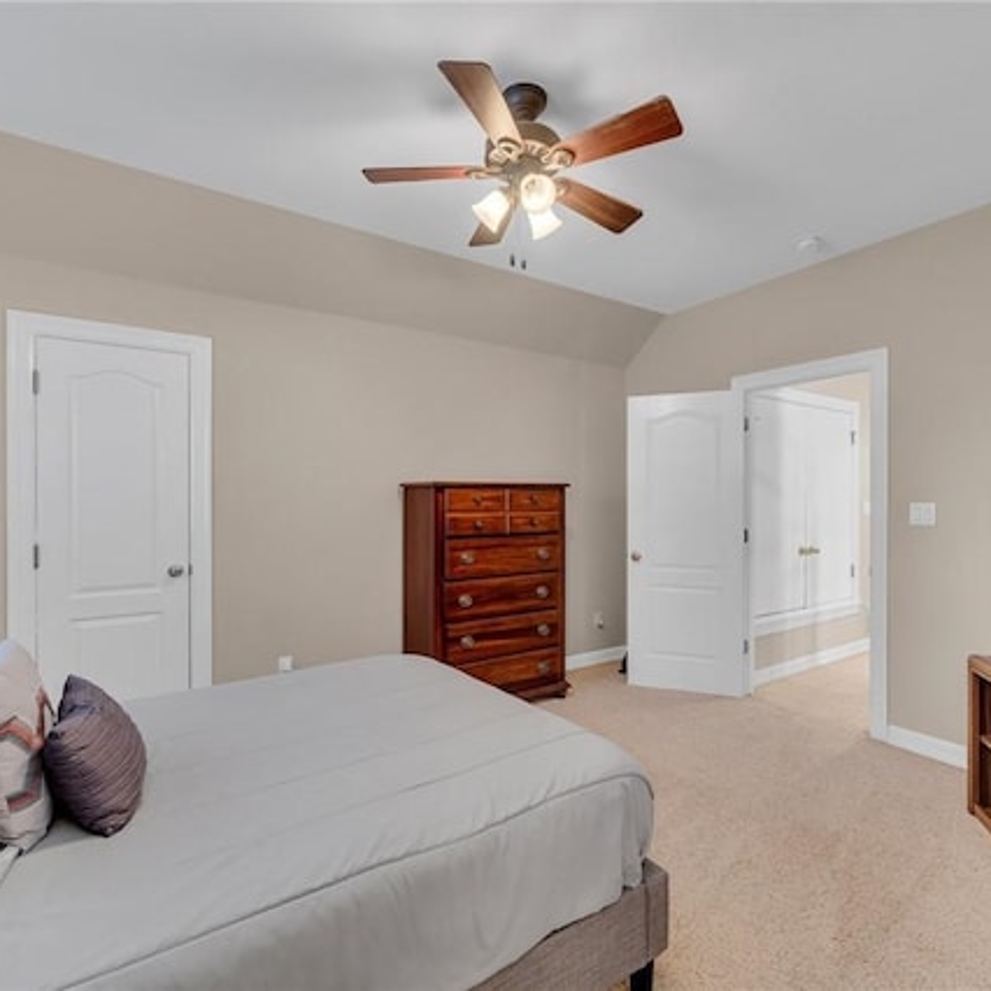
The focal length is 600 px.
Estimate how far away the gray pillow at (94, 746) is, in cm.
122.6
